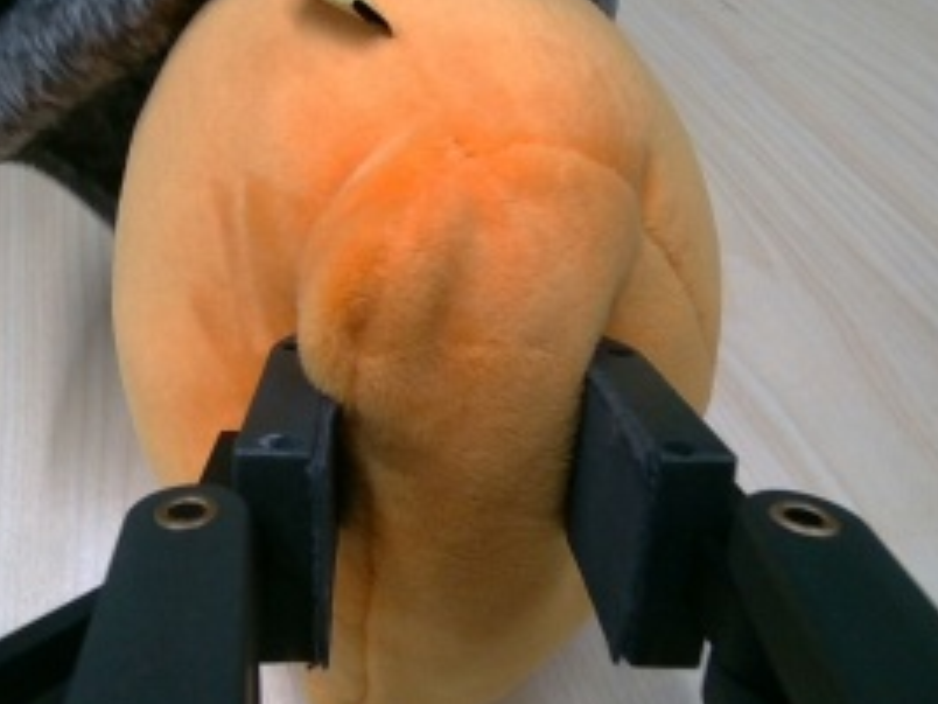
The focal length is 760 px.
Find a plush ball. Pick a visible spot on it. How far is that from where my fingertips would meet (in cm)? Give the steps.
Where the fingertips would meet: pixel (434, 377), depth ≈ 11.2 cm
Plush ball: pixel (414, 194), depth ≈ 8.1 cm
Forward = object depth − fingertip depth = 8.1 − 11.2 = -3.1 cm
Right of the fingertips ≈ -0.5 cm
Down from the fingertips ≈ -2.1 cm
Straight-line distance = √(forward² + right² + down²) = √((-3.1)² + (-0.5)² + (-2.1)²) = 3.8 cm
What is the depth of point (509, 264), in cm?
8.1
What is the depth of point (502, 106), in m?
0.086
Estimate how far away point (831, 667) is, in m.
0.051
